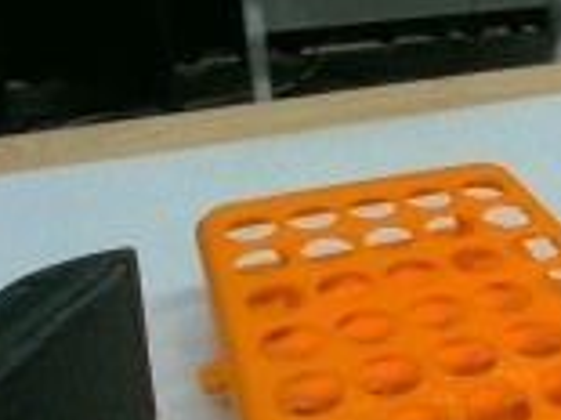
The spot at (410, 215) is how far from the spot at (215, 389) in centimeters? Round it. Number only.
=> 9
The spot at (222, 240) is how far from the spot at (171, 81) in centimeters? Round it. Number only.
=> 157
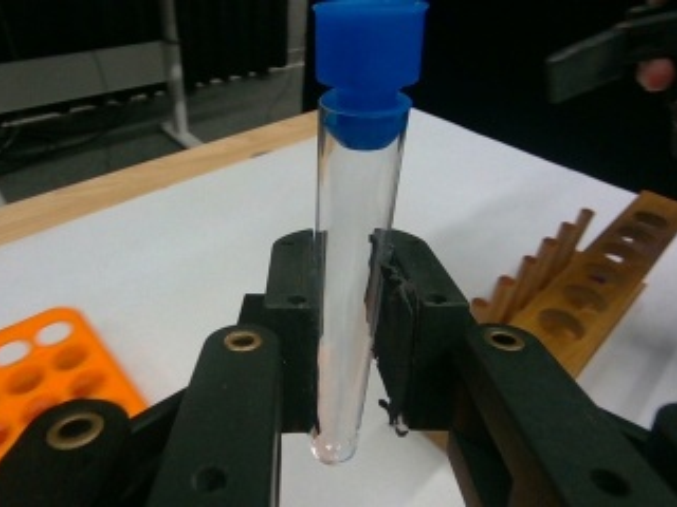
The spot at (127, 161) is how far from the spot at (37, 231) in centimeters? Round it. Number only.
=> 148
The spot at (155, 89) is how far from the spot at (527, 91) in centimeters? Round it. Number only.
=> 184
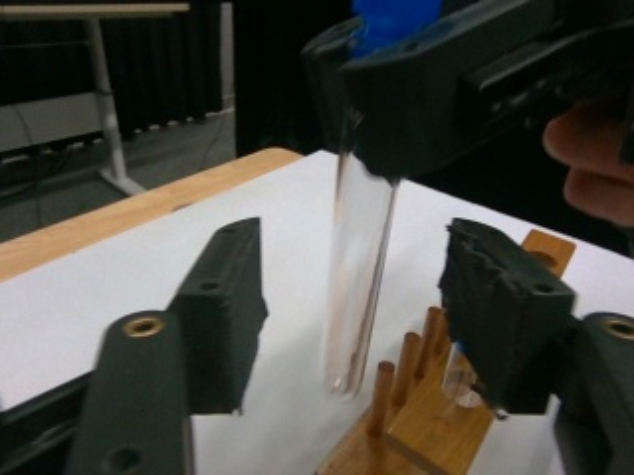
The spot at (121, 285) is how far from the spot at (0, 238) in centimeters? Round it. Number only.
=> 145
The spot at (161, 99) is how far from the spot at (288, 181) in centimeters? Round it. Number only.
=> 209
